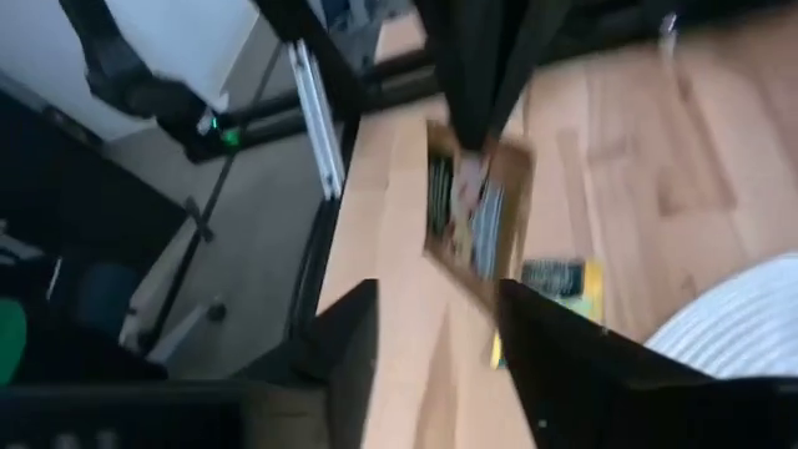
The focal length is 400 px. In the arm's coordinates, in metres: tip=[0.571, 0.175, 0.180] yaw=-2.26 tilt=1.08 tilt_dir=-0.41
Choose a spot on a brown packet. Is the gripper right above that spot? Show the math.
Brown packet: pixel (475, 238)
Spot straight below the gripper: (562, 418)
Offset right in the picture ≈ 0.006 m, after correcting for the viewing angle (in raw pixels, the point is left of the landing spot)
Offset up in the picture ≈ 0.026 m
Picture right, in the arm's axes = (cos(yaw), sin(yaw)) = (cos(-2.26), sin(-2.26)) = (-0.636, -0.772)
Picture up, in the arm's axes = (-sin(yaw), cos(yaw)) = (0.772, -0.636)
Move = offset right × picture right + offset up × picture up = 0.006 × (-0.636, -0.772) + 0.026 × (0.772, -0.636) = (0.016, -0.021) m
Target = tip + move = (0.571, 0.175) + (0.016, -0.021) = (0.587, 0.154) m
Length of the move = √(0.016² + (-0.021)²) = 0.026 m
Lined up (within 0.02 m)? 0.026 ≥ 0.02, so no
